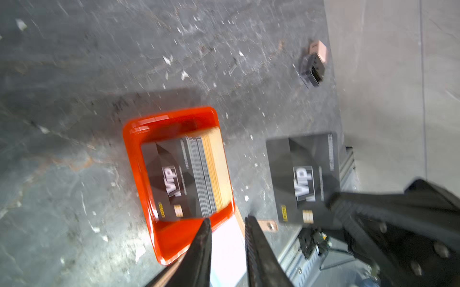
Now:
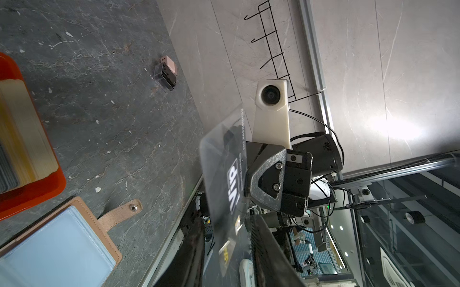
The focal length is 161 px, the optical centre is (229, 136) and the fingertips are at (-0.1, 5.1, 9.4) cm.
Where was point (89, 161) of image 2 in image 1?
[243, 174]
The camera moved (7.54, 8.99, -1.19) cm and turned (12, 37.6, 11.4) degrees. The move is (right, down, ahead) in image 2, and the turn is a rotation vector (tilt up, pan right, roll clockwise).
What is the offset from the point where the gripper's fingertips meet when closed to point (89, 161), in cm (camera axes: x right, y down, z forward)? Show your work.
Same point in image 1: (243, 174)
Lens distortion: small
Without the rotation = (243, 174) rotated by (-12, -37.6, -11.4) degrees = (137, 231)
Disparity in y = 231 - 161 = 70 px
Pixels from centre = 231 - 136 = 95 px
Depth = (focal length × move down - pixels from centre × move ahead) / disparity = (161 × 8.99 - 95 × (-1.19)) / 70 = (1447.39 - (-113.05)) / 70 = 1560.44 / 70 = 22.3 cm
Right of the camera = (x - centre x) × depth / focal length = (89 - 229) × 22.3 / 161 = -19.4 cm
Down from the camera = (y - centre y) × depth / focal length = (161 - 136) × 22.3 / 161 = 3.5 cm
Offset = (right, down, depth) - fingertips = (-19.4, 3.5, 22.3) - (-0.1, 5.1, 9.4) = (-19.3, -1.6, 12.9) cm
Between the fingers? no
